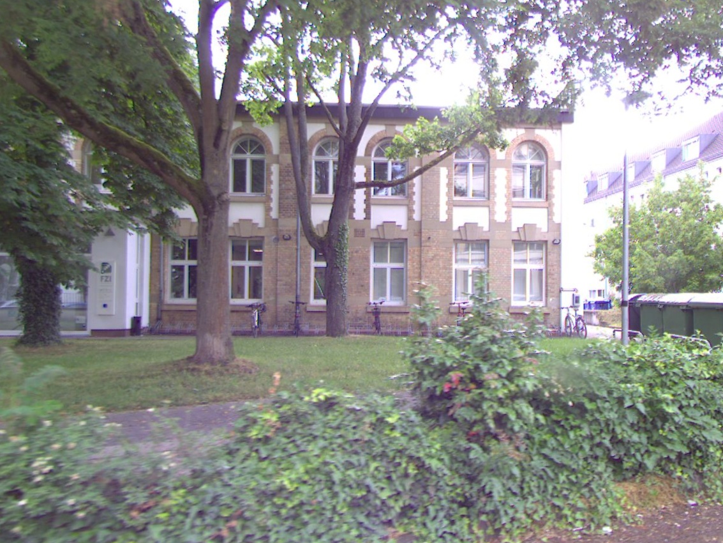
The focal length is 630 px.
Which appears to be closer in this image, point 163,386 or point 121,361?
point 163,386

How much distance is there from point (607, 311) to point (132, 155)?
105 feet

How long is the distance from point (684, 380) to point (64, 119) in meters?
7.26

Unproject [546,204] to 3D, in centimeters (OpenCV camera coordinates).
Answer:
(663, -229, 2210)

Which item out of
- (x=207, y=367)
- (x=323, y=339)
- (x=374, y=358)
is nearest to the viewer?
(x=207, y=367)

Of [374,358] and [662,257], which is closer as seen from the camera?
[374,358]

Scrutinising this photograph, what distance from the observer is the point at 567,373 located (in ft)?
13.7

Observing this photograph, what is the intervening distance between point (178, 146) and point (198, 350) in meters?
8.97

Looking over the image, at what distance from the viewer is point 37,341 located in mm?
14337

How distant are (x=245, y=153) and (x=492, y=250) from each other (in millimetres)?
9366

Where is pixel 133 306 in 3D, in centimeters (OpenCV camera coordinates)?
(-757, 114, 2148)

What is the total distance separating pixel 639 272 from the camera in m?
34.6

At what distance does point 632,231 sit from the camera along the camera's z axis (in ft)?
119

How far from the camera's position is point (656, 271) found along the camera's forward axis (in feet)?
119

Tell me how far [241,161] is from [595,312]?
22.9m

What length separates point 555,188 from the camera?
22.1m

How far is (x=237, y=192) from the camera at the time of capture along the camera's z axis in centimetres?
2222

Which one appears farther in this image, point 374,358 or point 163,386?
point 374,358

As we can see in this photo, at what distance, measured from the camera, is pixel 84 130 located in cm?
802

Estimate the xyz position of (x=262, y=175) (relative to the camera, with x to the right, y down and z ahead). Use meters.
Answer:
(-3.43, -3.21, 22.31)

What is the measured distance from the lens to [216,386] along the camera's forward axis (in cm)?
754

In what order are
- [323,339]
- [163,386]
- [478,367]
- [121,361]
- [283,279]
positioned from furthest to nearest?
[283,279]
[323,339]
[121,361]
[163,386]
[478,367]

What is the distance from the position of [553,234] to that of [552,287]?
72.1 inches
